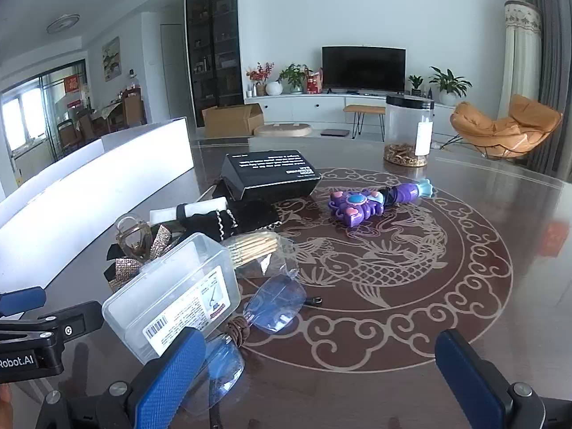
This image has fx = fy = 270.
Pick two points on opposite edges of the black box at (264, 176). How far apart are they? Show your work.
True span ≈ 11.3 cm
Opposite edges: (222, 178), (320, 175)
Span in the image = sqrt((320 - 222)^2 + (178 - 175)^2) = 98 px
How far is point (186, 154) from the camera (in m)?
0.45
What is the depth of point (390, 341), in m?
0.17
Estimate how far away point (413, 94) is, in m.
2.39
